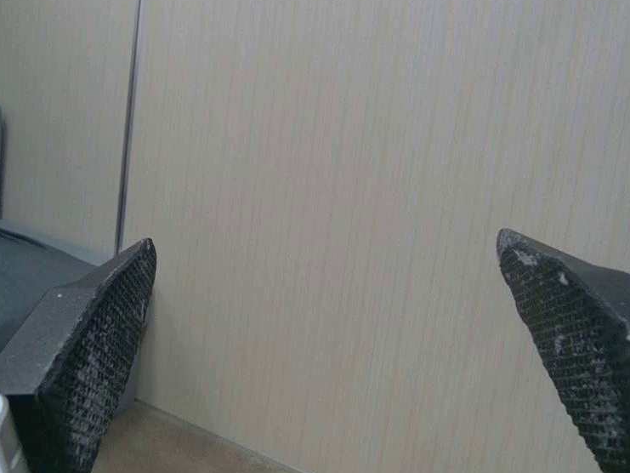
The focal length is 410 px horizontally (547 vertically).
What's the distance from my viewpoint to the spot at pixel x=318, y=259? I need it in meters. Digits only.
0.920
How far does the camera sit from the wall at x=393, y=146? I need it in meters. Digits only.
0.861
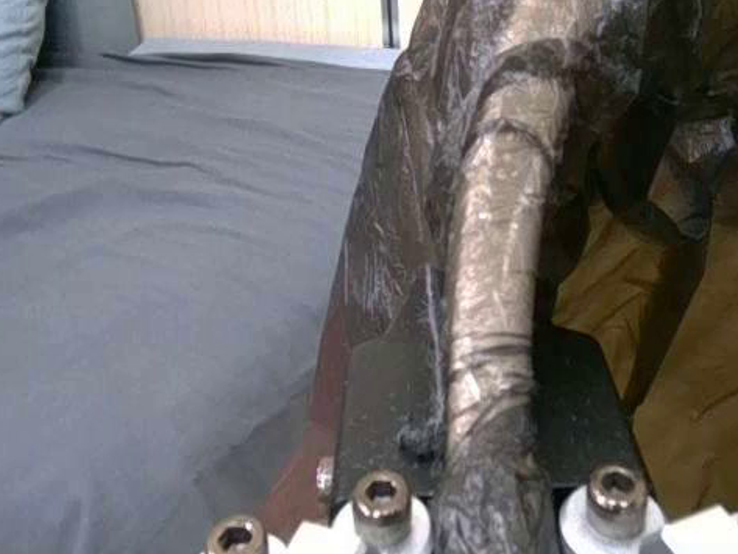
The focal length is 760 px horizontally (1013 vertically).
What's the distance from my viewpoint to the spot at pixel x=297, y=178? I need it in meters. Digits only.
0.734
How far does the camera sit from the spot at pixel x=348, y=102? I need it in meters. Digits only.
0.884
